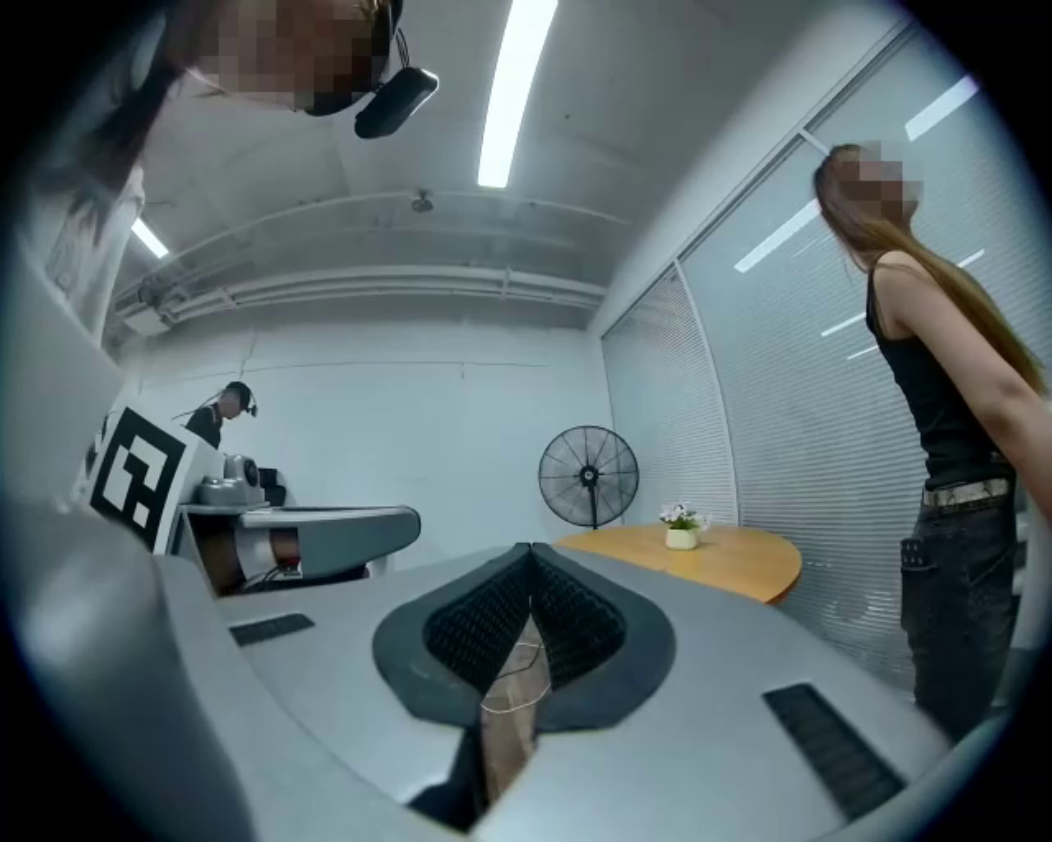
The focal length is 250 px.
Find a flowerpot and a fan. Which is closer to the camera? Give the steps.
Flowerpot: at (678, 540), depth ≈ 81.9 cm
Fan: at (589, 472), depth ≈ 191.3 cm
Depths: 81.9 < 191.3
Closer: flowerpot
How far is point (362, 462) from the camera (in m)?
1.869
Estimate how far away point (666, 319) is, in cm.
153.7
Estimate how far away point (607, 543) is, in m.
1.029
